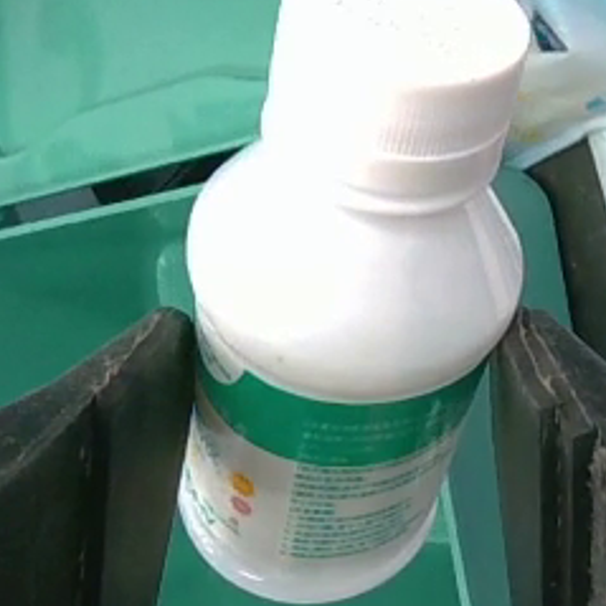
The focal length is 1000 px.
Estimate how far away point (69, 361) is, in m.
0.425
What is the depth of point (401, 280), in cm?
12.0
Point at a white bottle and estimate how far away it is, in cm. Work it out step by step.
Pixel: (353, 247)
Edges: (190, 270), (522, 280)
Apparent size = sqrt((522 - 190)^2 + (280 - 270)^2) = 332 px
True size ≈ 4.3 cm
Depth = focal length * true size / apparent size = 1000 * 4.3 / 332 = 13.0 cm
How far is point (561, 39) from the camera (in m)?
0.317
